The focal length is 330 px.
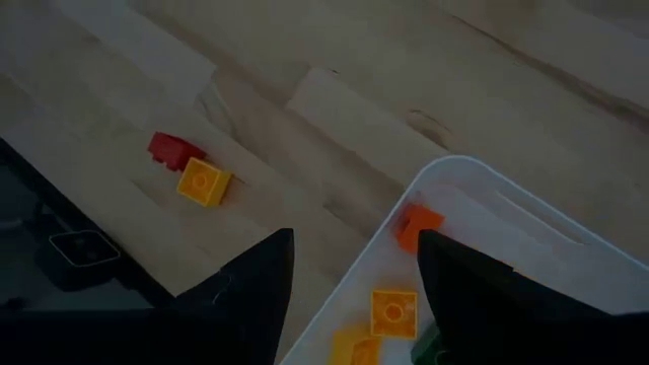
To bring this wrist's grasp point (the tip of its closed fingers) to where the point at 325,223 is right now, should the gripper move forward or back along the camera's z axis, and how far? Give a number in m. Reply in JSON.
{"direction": "forward", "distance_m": 0.162}

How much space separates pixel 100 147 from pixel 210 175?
143 mm

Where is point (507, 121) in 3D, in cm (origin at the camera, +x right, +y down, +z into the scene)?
(13.4, -4.8, 24.5)

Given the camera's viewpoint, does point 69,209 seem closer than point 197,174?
No

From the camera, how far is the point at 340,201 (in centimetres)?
27.0

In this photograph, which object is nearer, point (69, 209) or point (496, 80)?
point (496, 80)

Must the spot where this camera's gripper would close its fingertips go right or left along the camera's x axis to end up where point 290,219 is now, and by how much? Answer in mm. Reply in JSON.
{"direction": "left", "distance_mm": 42}

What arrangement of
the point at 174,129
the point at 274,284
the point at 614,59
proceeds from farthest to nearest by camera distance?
the point at 174,129 → the point at 614,59 → the point at 274,284

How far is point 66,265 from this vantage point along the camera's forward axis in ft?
0.85

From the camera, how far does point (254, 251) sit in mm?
86

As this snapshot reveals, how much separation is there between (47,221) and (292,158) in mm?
247

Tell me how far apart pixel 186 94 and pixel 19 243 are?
212 millimetres

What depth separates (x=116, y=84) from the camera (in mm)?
326

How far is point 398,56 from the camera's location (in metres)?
0.27

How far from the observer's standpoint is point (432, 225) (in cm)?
22.5

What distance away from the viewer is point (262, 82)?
0.955 feet

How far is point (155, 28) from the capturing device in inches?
12.57

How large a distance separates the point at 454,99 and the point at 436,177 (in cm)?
6.2

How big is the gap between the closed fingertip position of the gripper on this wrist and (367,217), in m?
0.16

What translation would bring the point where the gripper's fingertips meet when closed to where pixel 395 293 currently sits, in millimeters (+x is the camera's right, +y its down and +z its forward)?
(39, 60, 129)

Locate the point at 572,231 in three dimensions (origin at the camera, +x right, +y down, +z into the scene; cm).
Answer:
(17.3, 3.3, 23.2)

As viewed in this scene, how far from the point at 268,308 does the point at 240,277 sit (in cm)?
1.2

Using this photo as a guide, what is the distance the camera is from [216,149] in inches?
11.72

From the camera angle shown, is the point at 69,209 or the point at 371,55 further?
the point at 69,209

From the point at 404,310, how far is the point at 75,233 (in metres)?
0.29

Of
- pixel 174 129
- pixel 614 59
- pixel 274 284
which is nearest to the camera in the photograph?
pixel 274 284

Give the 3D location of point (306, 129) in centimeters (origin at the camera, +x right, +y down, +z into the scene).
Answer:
(-1.8, -4.7, 28.0)
